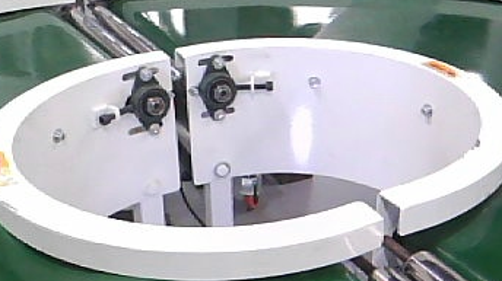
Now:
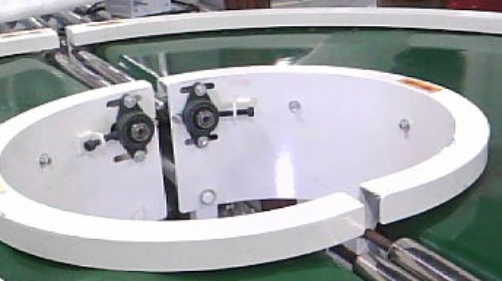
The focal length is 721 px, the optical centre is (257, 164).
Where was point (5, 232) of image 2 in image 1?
[16, 227]
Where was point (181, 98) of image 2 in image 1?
[199, 70]
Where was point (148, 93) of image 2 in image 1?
[165, 66]
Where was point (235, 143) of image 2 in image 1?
[252, 117]
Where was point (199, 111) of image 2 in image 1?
[216, 85]
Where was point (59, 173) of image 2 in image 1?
[73, 149]
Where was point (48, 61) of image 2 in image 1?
[63, 17]
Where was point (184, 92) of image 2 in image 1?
[202, 64]
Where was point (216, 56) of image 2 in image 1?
[235, 14]
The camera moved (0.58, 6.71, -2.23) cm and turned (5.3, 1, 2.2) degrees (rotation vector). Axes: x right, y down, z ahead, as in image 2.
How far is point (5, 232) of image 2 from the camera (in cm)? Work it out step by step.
In image 1: (16, 227)
Lens distortion: small
Without the rotation = (16, 227) rotated by (-5.3, -1, -2.2) degrees = (3, 305)
Disparity in y = 305 − 232 = 73 px
Pixels from centre = 305 − 164 = 141 px
Depth = (focal length × move down − pixels from centre × move ahead) ÷ disparity = (721 × 6.71 − 141 × (-2.23)) ÷ 73 = (4837.91 − (-314.43)) ÷ 73 = 5152.34 ÷ 73 = 70.6 cm
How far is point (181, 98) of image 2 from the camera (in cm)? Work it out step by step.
In image 1: (199, 70)
Lens distortion: small
Without the rotation = (199, 70) rotated by (-5.3, -1, -2.2) degrees = (185, 140)
Disparity in y = 140 − 98 = 42 px
Pixels from centre = 140 − 164 = -24 px
Depth = (focal length × move down − pixels from centre × move ahead) ÷ disparity = (721 × 6.71 − (-24) × (-2.23)) ÷ 42 = (4837.91 − 53.52) ÷ 42 = 4784.39 ÷ 42 = 113.9 cm
